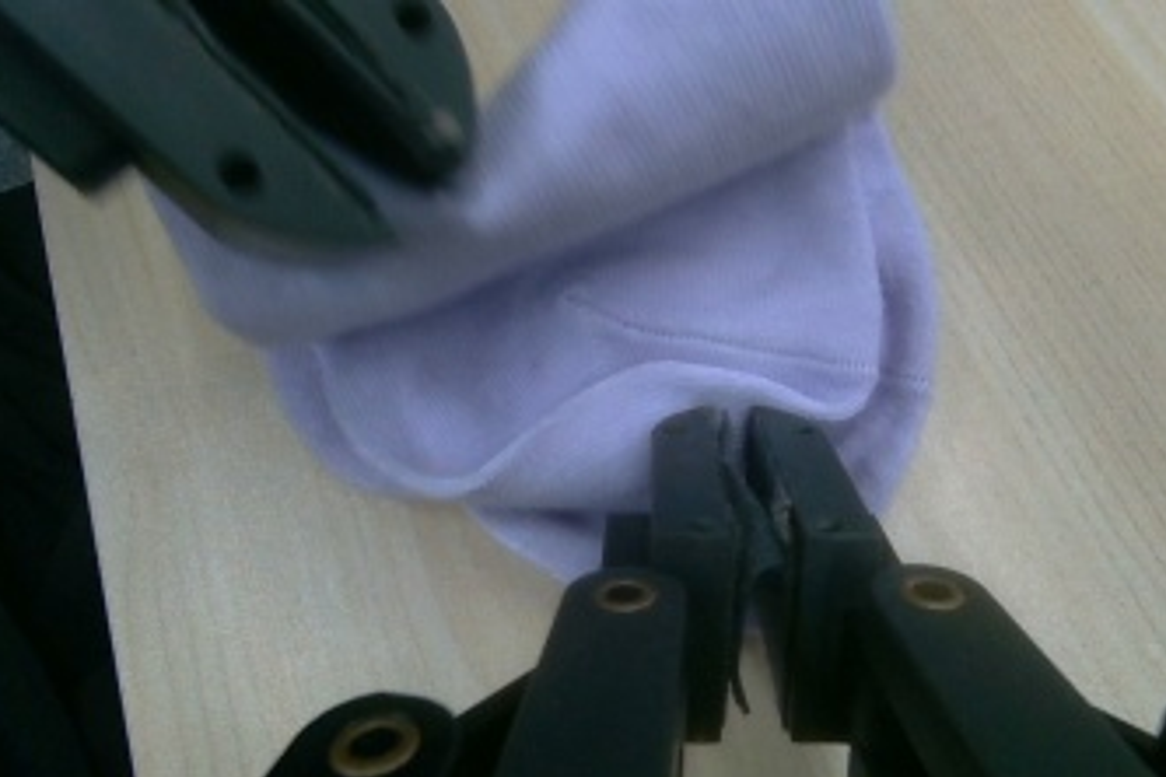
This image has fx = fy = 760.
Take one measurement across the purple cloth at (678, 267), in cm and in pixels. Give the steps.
Physical span ≈ 10.7 cm
Opposite edges: (267, 356), (920, 215)
Apparent span = √((920 − 267)² + (356 − 215)²) = 668 px
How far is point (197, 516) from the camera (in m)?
0.119
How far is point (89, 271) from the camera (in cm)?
13.4
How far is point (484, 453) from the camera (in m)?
0.102
